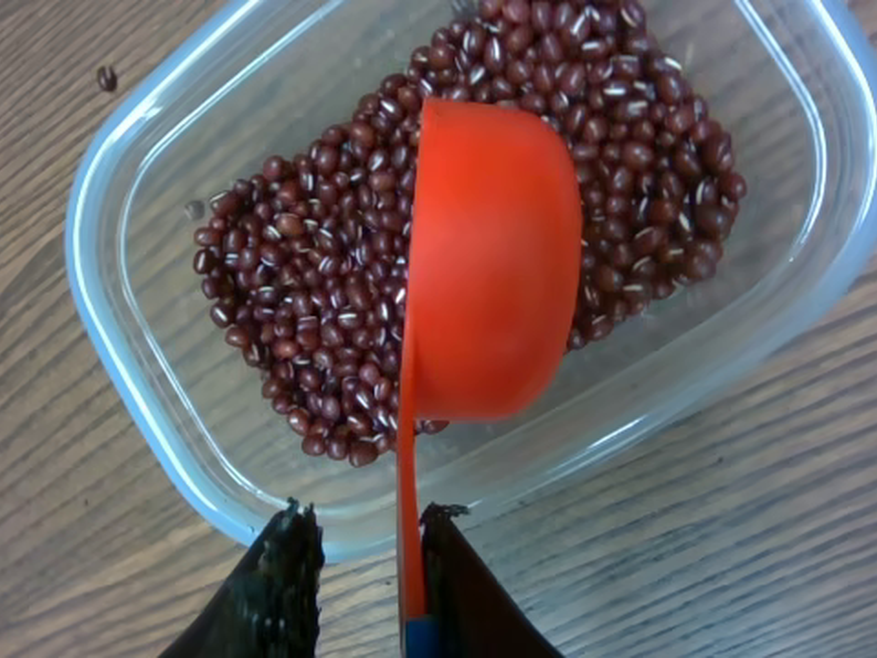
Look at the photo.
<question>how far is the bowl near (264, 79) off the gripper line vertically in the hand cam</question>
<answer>In the wrist camera image, the vertical offset of the bowl from the gripper's pointing line is 2.5 inches up.</answer>
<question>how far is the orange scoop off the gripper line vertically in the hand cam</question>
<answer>In the wrist camera image, the vertical offset of the orange scoop from the gripper's pointing line is 1.8 inches up.</answer>
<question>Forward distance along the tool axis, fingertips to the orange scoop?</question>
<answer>Moving straight along its axis, the tool tip reaches the level of the orange scoop after 1.2 inches.</answer>
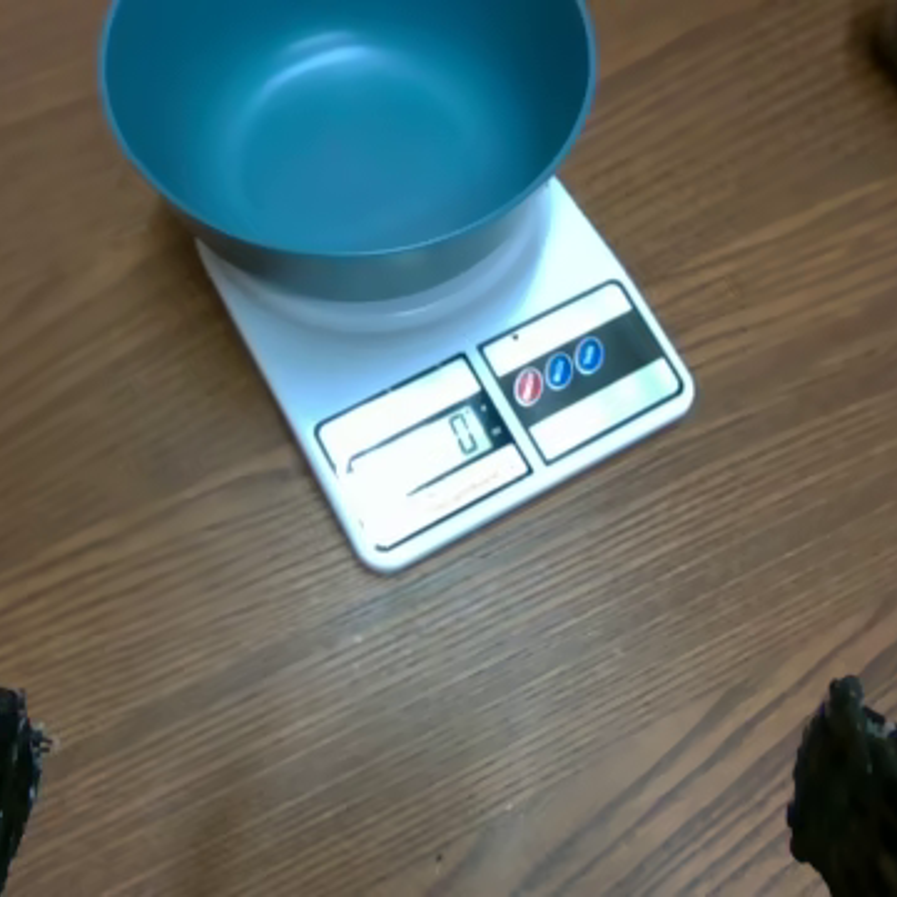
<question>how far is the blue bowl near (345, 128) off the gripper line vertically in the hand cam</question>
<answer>In the wrist camera image, the vertical offset of the blue bowl from the gripper's pointing line is 1.7 inches up.</answer>
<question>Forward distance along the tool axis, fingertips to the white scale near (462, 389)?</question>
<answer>Moving straight along its axis, the tool tip reaches the level of the white scale after 9.0 inches.</answer>
